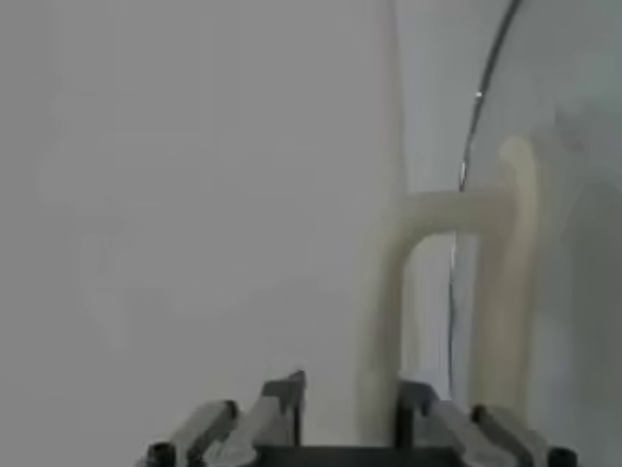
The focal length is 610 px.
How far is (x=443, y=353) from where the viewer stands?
1.452 ft

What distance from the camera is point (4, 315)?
0.51m

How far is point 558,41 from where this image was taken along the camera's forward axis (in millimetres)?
227

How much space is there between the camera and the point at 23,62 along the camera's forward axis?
0.47 m

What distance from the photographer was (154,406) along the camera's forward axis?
0.53 metres

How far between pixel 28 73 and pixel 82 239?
136mm

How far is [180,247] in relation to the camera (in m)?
0.50

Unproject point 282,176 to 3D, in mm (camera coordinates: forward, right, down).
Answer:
(492, -23, -45)

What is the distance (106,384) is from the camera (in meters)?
0.53

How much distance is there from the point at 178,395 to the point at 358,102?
11.41 inches

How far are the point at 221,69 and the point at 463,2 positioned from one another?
0.719ft

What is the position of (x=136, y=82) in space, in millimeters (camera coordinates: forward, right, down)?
(478, -137, -118)

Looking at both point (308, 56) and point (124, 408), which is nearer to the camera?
point (308, 56)

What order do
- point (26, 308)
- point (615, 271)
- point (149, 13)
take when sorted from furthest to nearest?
point (26, 308)
point (149, 13)
point (615, 271)

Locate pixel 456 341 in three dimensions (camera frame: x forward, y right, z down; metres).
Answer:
(0.410, 0.099, 0.073)

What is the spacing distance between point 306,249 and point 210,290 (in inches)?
3.44

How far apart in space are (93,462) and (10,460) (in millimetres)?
73

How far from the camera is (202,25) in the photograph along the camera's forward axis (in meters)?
0.47

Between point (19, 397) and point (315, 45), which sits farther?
point (19, 397)

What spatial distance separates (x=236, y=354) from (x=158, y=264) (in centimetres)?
10.1

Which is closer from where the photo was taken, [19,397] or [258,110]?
[258,110]

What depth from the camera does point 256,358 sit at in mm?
521

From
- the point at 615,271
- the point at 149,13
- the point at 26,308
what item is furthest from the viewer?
the point at 26,308
